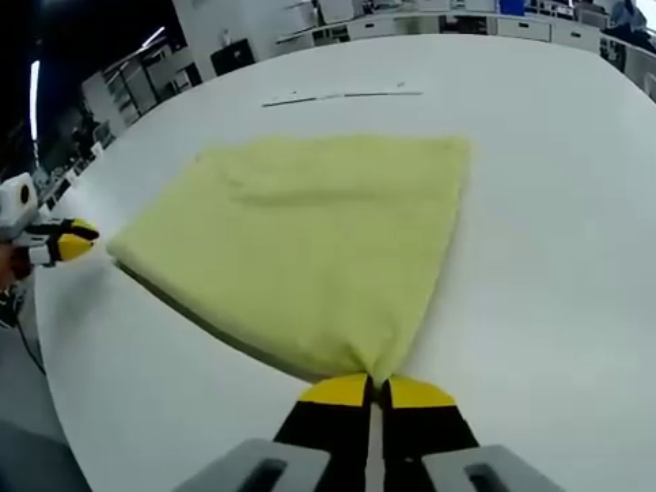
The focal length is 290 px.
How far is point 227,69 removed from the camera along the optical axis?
7.569ft

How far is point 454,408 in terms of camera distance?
0.248 feet

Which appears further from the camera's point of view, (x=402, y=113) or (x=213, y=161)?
(x=213, y=161)

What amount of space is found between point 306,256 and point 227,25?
3.070m

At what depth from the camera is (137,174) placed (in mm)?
486

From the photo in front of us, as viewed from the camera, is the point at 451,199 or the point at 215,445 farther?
the point at 451,199

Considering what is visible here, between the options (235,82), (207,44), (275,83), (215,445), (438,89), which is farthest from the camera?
(207,44)

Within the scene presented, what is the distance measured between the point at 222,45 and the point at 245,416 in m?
3.226

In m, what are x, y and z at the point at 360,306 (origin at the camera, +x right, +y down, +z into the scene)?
(0.016, 0.030, 0.140)

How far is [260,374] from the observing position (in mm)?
143

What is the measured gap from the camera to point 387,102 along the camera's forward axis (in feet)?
1.096

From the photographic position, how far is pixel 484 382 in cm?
10.5

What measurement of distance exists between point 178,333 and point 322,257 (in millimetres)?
119

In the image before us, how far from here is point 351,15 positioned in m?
1.781

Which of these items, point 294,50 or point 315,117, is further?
point 294,50

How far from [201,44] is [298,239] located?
3.377 metres

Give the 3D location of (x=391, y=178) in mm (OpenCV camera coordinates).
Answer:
(47, -50, 206)

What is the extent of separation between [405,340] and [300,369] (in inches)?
2.12

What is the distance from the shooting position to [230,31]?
2135 mm

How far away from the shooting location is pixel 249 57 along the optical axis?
88.43 inches

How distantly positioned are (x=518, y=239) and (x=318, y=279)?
12.4 cm

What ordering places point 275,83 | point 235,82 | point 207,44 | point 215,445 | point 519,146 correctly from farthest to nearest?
point 207,44, point 235,82, point 275,83, point 519,146, point 215,445

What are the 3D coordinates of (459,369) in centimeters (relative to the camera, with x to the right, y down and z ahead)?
(5.9, 5.8, 11.4)
